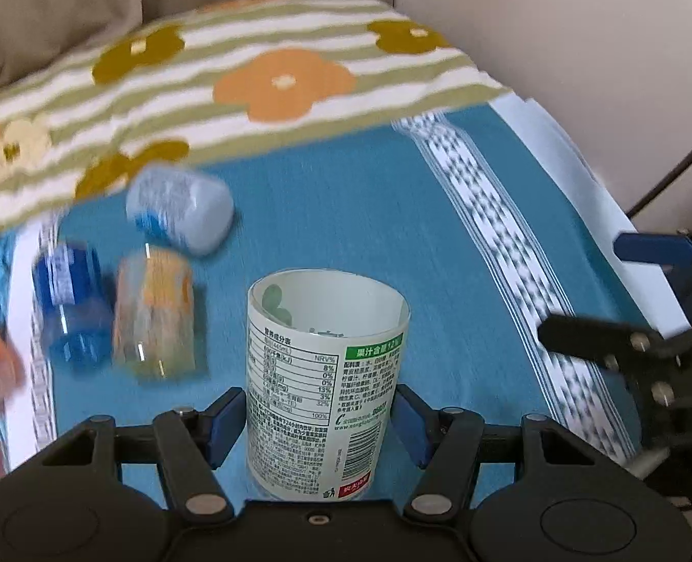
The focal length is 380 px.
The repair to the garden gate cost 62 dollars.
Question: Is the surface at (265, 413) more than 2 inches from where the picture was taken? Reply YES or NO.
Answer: YES

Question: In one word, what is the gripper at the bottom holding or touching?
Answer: Cup

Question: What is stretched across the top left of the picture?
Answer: It is a striped fabric with a pattern of large flowers.

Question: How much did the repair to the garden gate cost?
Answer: The repair cost 62 dollars.

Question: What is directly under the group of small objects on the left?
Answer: They are on a blue cloth.

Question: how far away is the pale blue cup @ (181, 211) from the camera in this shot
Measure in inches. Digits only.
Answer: 10.3

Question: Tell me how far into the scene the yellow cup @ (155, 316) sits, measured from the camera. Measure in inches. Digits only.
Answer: 8.7

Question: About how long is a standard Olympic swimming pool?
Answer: A standard Olympic swimming pool is 50 metres long.

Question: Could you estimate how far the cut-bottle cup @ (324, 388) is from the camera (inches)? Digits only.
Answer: 4.4

